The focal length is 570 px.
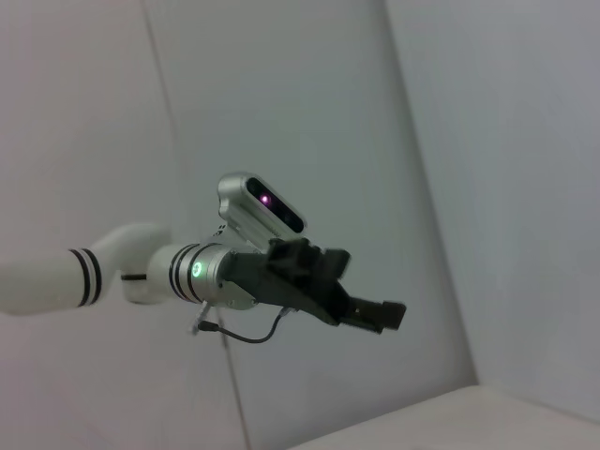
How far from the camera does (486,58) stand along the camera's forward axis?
2.189ft

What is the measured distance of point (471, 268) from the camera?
0.802 metres

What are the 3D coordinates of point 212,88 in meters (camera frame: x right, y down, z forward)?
(-0.125, -0.184, 0.759)

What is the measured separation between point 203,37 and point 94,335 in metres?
0.409

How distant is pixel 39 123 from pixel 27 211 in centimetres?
10.8

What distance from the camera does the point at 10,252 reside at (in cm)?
68.7

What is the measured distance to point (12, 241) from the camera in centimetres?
68.7

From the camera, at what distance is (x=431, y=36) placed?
75.8 cm

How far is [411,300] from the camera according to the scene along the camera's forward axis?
84.2 centimetres

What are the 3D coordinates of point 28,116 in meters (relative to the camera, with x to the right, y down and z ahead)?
(-0.337, -0.133, 0.694)

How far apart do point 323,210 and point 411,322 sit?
0.213m

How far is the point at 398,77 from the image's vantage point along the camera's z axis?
0.846 m

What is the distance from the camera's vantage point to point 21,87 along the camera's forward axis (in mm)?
692

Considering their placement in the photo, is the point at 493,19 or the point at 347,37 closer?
the point at 493,19

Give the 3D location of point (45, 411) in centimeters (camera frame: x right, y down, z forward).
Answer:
(-31.5, 22.2, 69.1)

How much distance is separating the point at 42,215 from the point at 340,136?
405mm

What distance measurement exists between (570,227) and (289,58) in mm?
426

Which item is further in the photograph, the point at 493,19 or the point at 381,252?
the point at 381,252

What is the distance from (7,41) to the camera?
68.8cm

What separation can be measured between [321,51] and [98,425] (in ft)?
1.887
